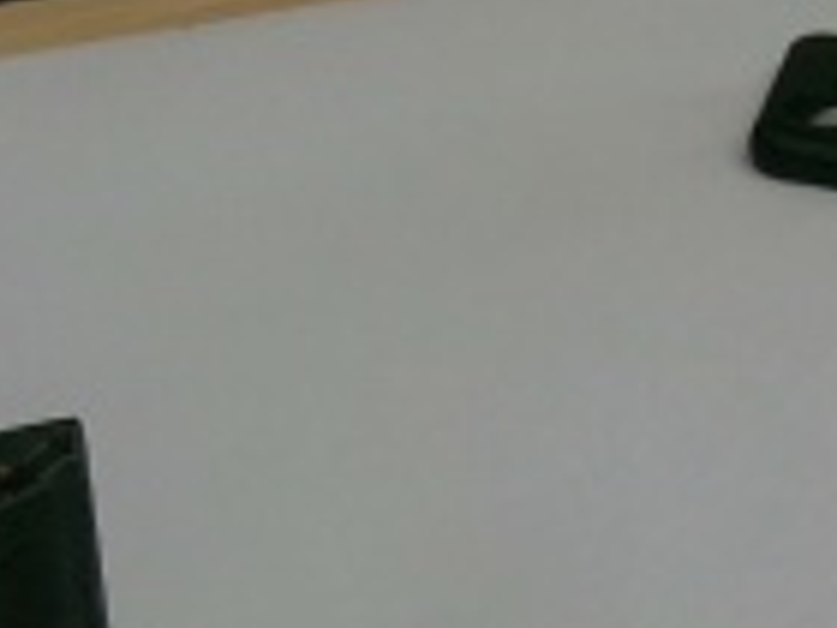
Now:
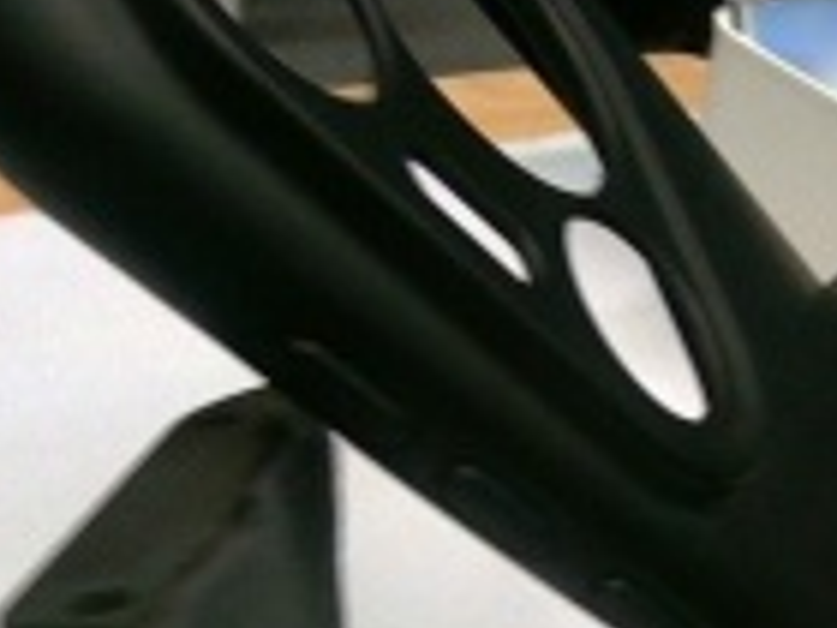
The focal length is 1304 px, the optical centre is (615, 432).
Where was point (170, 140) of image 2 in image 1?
moved
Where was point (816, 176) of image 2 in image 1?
out of view
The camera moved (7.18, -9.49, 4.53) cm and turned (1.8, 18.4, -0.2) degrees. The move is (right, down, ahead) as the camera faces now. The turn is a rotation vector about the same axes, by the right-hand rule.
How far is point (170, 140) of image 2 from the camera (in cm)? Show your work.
In image 1: it moved, so can't triangulate
Depth by eye ≈ 7.4 cm
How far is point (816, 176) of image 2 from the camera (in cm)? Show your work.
In image 1: out of view, so can't triangulate
Depth by eye ≈ 42.1 cm
